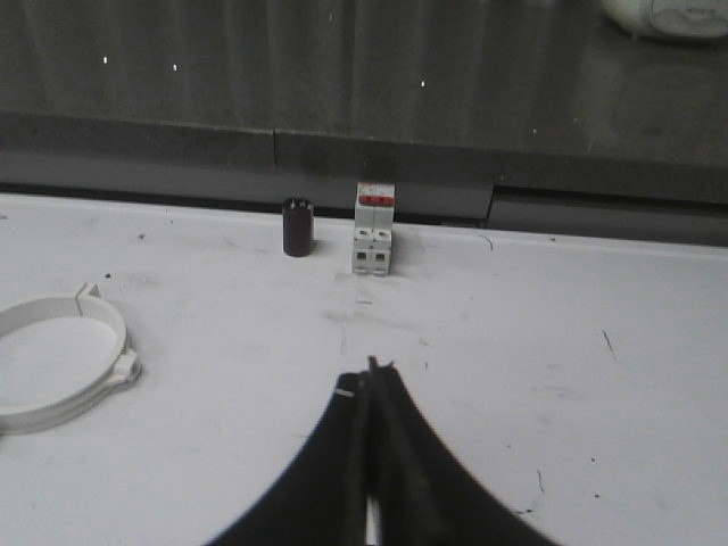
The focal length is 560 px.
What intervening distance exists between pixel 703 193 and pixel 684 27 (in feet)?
1.398

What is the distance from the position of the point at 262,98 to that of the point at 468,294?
309mm

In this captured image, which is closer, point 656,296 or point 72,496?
point 72,496

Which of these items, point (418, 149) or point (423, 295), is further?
point (418, 149)

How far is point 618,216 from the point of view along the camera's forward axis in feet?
1.960

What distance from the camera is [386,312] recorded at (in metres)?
0.493

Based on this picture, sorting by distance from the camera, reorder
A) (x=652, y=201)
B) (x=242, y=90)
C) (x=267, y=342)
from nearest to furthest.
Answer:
1. (x=267, y=342)
2. (x=652, y=201)
3. (x=242, y=90)

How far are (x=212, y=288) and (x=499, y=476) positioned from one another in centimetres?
28.8

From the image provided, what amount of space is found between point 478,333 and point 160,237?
32.4cm

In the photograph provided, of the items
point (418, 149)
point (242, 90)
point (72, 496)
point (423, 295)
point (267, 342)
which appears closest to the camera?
point (72, 496)

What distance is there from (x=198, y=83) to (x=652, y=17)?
26.36 inches

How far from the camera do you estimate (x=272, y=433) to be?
386mm

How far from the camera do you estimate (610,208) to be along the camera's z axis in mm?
592

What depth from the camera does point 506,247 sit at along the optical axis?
58.5cm

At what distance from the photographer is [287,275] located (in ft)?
1.725

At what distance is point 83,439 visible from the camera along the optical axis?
37.4 centimetres

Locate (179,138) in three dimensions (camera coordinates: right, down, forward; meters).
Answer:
(-0.179, -0.120, 0.556)

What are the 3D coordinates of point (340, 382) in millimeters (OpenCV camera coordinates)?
(-4, 23, 106)

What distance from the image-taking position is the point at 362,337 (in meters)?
0.467

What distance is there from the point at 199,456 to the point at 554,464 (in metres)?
0.236

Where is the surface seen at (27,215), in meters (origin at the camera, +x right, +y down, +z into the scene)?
(-0.341, -0.045, 0.579)

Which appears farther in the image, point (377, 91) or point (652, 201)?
point (377, 91)

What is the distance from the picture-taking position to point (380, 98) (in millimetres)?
637
